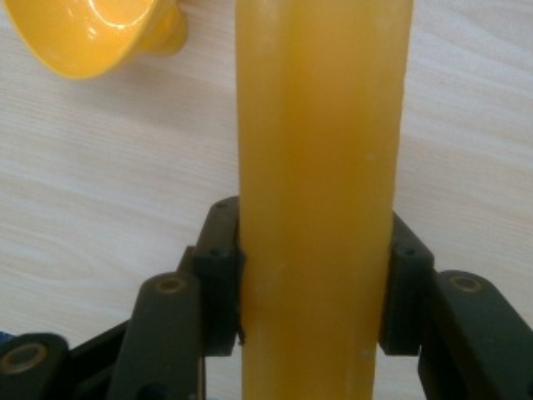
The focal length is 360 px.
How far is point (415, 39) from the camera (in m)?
0.178
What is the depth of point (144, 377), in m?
0.049
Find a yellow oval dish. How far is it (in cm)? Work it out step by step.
Pixel: (82, 35)
Edges: (24, 39), (185, 39)
Apparent size = 185 - 24 = 161 px
Physical size: about 7.0 cm
Depth = focal length * physical size / apparent size = 360 * 7.0 / 161 = 15.7 cm
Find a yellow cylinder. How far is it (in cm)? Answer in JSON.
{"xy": [322, 47], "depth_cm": 6.2}
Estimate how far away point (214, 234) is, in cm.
8.4
